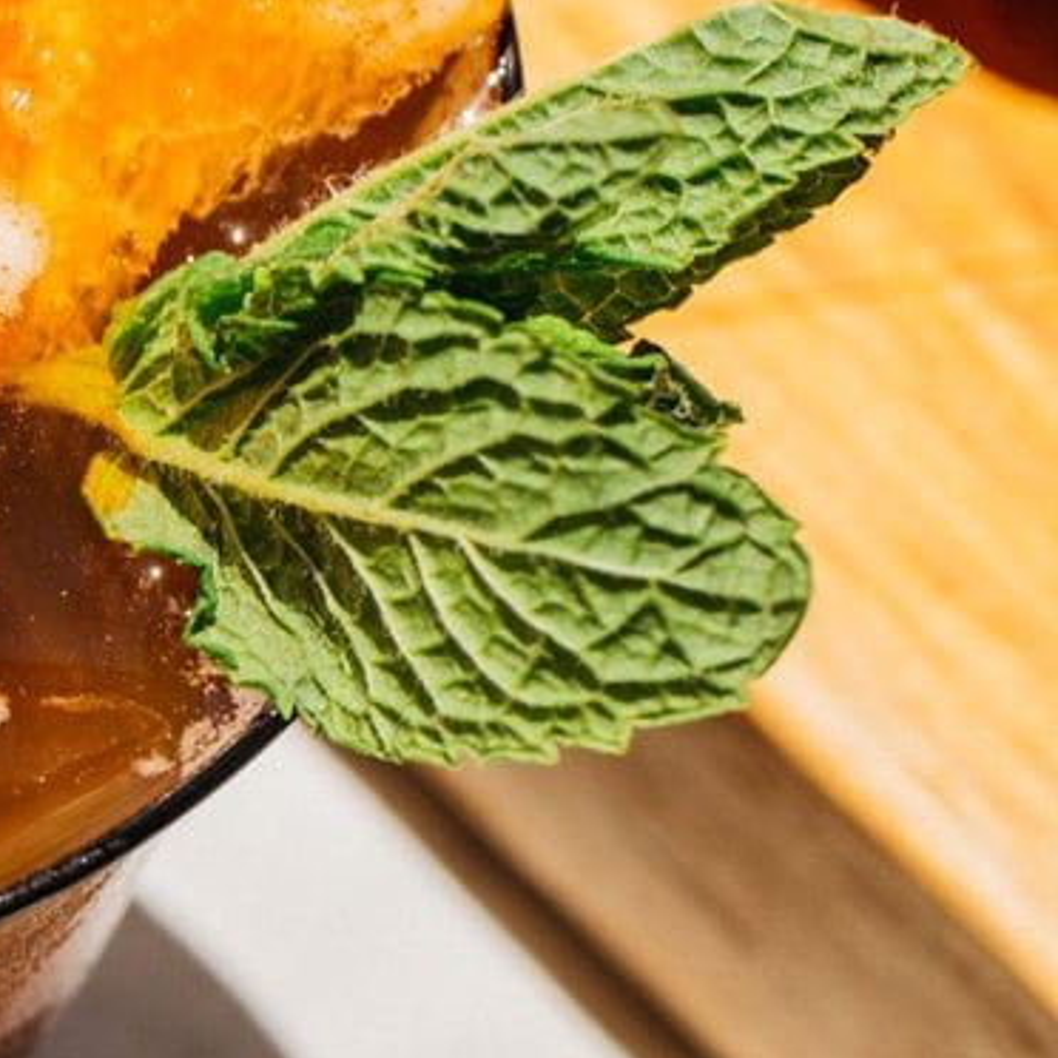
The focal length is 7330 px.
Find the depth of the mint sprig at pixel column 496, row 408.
28.7cm or so.
